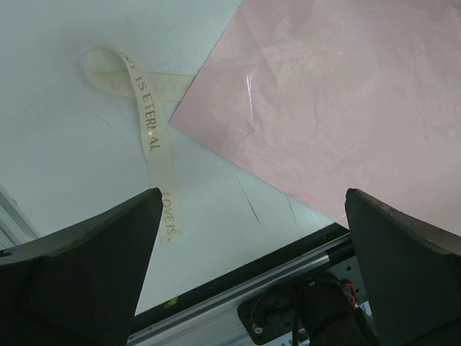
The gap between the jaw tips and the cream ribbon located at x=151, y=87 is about 186 mm.
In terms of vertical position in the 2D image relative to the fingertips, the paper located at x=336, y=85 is further up.
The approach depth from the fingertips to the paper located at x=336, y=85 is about 180 mm.
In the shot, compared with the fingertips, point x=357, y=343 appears lower.
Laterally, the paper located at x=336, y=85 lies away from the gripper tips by 83 mm to the right.
